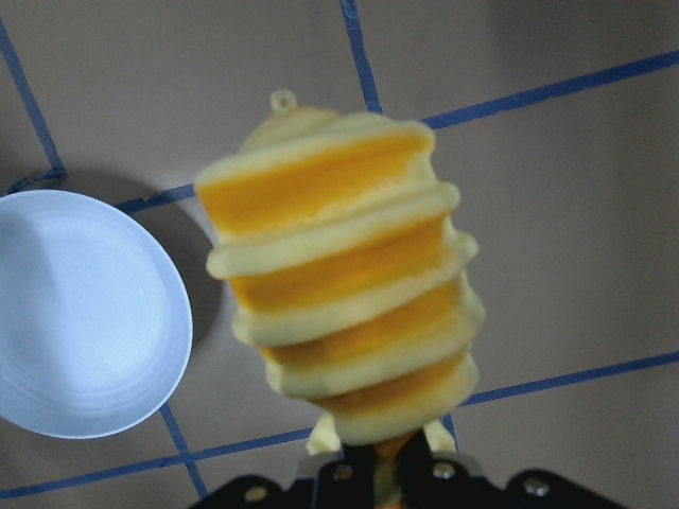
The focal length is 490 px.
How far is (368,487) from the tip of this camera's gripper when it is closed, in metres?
0.052

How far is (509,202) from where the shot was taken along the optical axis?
377 mm

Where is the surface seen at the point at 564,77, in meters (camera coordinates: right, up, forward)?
(0.155, 0.123, 0.346)

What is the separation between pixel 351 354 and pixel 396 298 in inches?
0.69

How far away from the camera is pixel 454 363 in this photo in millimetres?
126

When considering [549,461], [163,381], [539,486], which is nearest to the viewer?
[539,486]

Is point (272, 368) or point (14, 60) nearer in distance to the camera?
point (272, 368)

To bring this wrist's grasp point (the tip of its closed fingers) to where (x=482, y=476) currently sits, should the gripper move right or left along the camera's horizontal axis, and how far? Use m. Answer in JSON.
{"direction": "right", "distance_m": 0.021}

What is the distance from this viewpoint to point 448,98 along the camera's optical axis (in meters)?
0.353

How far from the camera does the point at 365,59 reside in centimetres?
34.6

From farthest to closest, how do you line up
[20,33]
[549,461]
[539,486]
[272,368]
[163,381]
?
[549,461] → [163,381] → [20,33] → [272,368] → [539,486]

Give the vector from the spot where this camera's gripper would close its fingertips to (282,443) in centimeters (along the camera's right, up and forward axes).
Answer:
(-7.0, -12.0, 29.8)

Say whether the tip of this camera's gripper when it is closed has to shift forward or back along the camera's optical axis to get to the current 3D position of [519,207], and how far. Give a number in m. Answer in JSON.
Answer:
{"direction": "forward", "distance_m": 0.218}

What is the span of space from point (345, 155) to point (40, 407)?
0.435 m

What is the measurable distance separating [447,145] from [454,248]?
0.258 metres

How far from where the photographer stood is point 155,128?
1.199 ft

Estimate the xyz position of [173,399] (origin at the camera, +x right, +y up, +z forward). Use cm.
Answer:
(-15.7, -13.5, 44.6)

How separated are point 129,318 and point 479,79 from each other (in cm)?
33.8

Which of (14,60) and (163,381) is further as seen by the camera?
(163,381)

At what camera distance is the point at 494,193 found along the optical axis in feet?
1.230

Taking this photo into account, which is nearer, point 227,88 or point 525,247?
point 227,88

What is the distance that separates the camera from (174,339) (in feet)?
1.338

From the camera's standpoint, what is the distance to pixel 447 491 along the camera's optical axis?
106 mm

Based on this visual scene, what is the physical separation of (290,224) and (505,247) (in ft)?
1.016

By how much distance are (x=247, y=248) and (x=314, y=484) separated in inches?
2.21

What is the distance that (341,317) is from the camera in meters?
0.110

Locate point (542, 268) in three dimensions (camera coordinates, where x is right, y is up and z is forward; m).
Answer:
(0.158, -0.014, 0.394)
